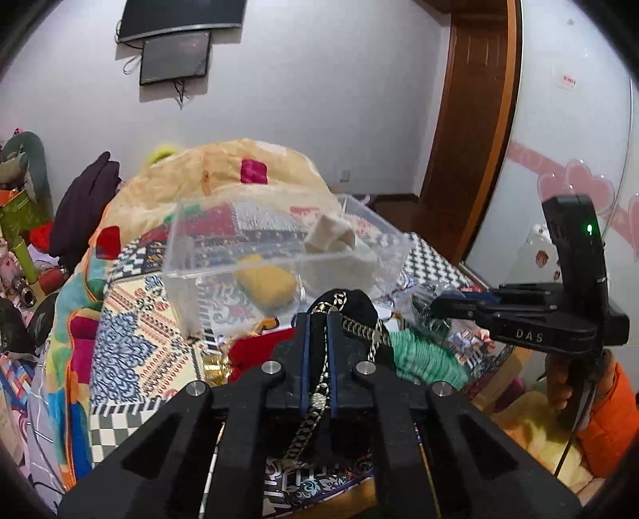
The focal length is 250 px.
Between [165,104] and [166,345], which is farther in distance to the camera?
[165,104]

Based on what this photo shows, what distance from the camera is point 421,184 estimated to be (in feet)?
7.302

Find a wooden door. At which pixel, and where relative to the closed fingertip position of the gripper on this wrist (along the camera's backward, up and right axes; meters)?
(467,140), offset (-1.461, 1.007, 1.226)

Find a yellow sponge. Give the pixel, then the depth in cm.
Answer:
[268, 284], 20.6 cm

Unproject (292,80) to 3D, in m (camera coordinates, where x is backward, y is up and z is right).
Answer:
(-1.233, 1.109, -0.172)

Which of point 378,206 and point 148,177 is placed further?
point 378,206

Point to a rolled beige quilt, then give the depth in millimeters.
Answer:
(240, 168), 665 millimeters

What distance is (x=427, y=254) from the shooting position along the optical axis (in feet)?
1.350

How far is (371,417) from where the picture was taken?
61 mm

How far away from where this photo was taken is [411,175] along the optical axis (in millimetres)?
2173

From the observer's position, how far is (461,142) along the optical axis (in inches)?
65.08

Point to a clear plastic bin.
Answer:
[192, 280]

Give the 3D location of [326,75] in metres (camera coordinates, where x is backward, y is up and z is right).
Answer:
(-1.295, 1.201, 0.042)

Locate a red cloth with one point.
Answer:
[252,351]

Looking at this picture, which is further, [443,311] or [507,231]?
[507,231]

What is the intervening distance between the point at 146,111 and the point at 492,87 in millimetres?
2381

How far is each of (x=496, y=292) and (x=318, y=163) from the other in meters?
1.670

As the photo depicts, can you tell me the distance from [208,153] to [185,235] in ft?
1.569

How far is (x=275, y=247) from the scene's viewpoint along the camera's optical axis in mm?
352

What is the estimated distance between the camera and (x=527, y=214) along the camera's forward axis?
2.815ft

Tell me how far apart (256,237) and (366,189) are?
183.4cm

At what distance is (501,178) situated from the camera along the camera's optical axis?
964 mm
